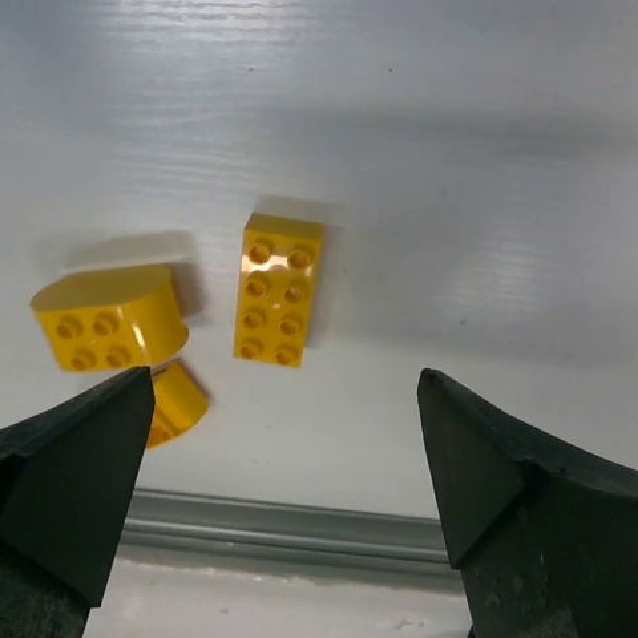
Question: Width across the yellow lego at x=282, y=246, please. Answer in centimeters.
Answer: 3.1 centimetres.

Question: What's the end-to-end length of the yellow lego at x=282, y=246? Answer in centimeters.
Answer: 6.5 centimetres.

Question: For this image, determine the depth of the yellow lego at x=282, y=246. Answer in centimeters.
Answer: 21.0 centimetres.

